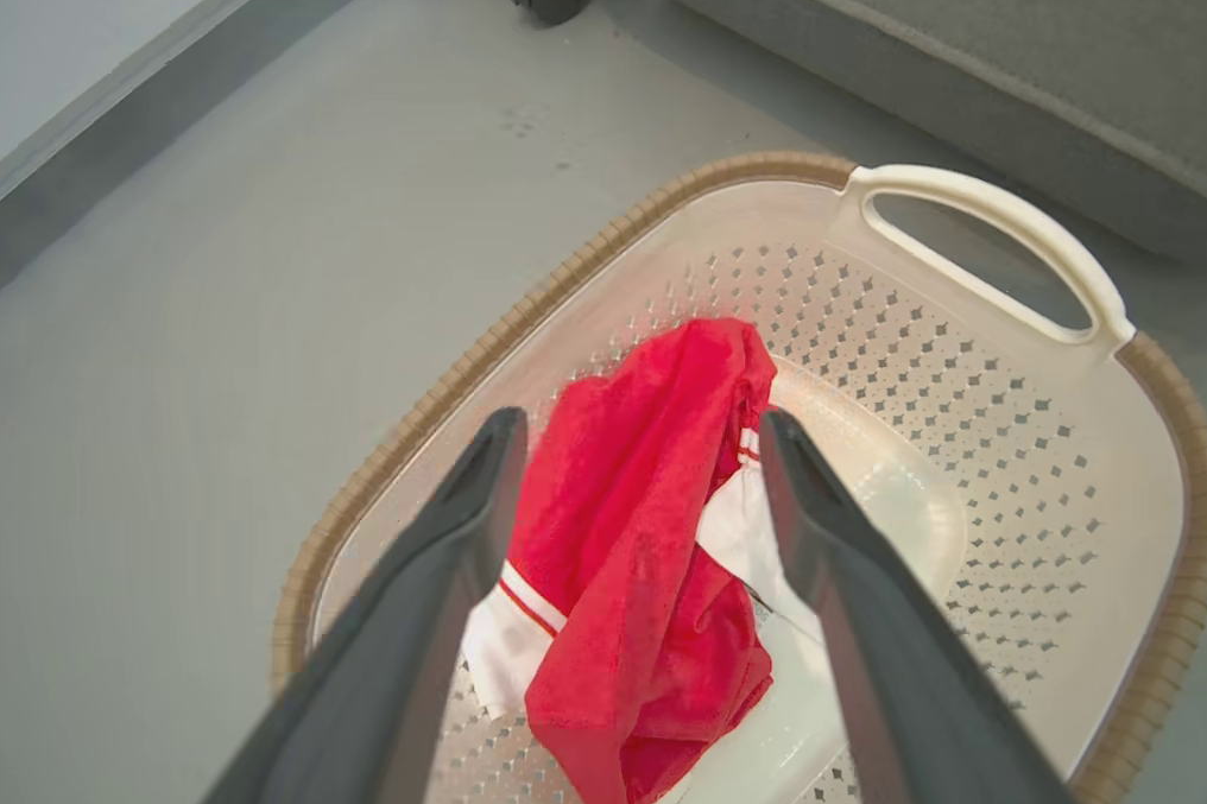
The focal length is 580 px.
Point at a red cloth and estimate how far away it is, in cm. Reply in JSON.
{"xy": [650, 684], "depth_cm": 25.7}
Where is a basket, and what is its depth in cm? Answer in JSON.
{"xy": [1013, 425], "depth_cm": 25.4}
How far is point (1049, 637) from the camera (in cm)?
21.4
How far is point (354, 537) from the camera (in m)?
0.208
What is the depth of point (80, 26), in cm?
39.8
